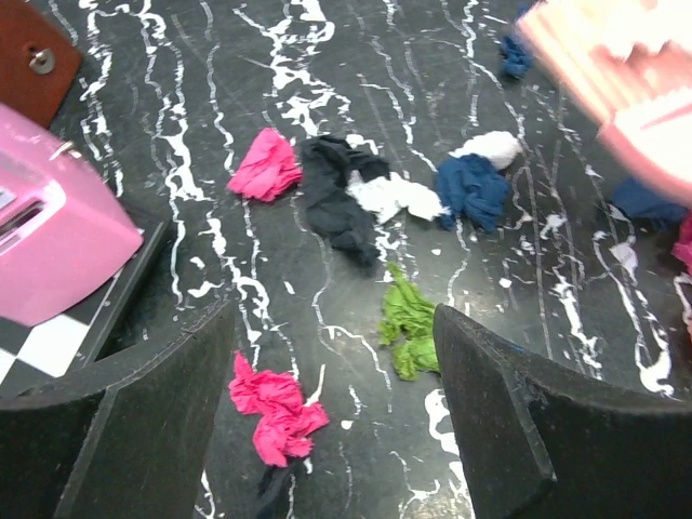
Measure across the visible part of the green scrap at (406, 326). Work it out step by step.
Real span ~ 6.6 cm
Opposite edges: (402, 274), (411, 379)
Apparent span = sqrt((411 - 402)**2 + (379 - 274)**2) = 105 px
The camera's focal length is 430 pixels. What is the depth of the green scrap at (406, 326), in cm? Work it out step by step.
Depth = focal length * real span / apparent span = 430 * 6.6 / 105 = 27.0 cm
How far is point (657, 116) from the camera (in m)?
0.156
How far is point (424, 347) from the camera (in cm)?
25.2
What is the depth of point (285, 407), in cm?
25.0
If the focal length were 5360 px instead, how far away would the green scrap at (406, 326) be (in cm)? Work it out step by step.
Depth = focal length * real span / apparent span = 5360 * 6.6 / 105 = 336.9 cm
